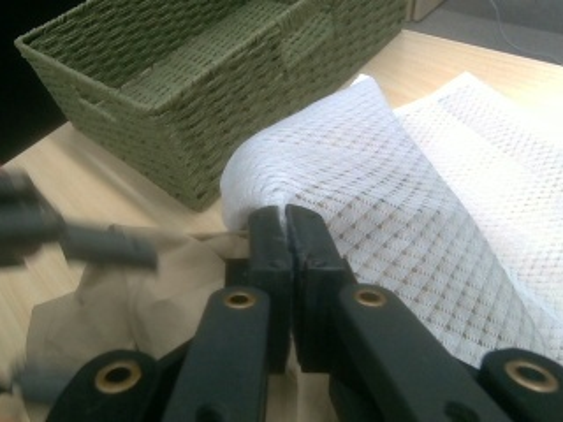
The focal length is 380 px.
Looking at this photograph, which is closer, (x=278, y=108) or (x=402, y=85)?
(x=278, y=108)

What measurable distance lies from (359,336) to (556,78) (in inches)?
18.47

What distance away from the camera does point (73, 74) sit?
1.123 feet

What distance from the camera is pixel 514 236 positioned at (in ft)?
1.006

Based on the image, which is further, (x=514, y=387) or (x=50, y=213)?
(x=50, y=213)

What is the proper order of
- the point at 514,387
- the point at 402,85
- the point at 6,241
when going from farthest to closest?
the point at 402,85 → the point at 6,241 → the point at 514,387

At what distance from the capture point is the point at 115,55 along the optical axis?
48.2cm

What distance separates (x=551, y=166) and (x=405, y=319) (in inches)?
13.79

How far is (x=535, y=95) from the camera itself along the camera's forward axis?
0.404 metres

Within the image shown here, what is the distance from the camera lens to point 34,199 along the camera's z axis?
15.3cm

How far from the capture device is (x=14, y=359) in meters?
0.292

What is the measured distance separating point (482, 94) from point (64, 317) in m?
0.452

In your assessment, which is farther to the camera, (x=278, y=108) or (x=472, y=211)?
(x=278, y=108)

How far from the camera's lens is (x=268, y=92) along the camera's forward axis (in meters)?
0.365

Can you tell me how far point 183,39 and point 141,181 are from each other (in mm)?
271

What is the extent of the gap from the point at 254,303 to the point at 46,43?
1.569 feet

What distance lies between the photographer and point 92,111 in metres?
0.378

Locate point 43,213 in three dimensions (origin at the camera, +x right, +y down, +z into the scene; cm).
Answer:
(-10.0, 0.1, 15.1)

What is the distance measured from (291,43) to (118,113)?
0.172 metres

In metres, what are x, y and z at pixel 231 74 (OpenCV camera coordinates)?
(-0.043, -0.115, 0.318)

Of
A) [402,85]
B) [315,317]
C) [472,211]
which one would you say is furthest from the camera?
[402,85]

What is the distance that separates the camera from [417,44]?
19.20 inches

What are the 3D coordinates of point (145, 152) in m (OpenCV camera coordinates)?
(-0.128, -0.055, 0.349)
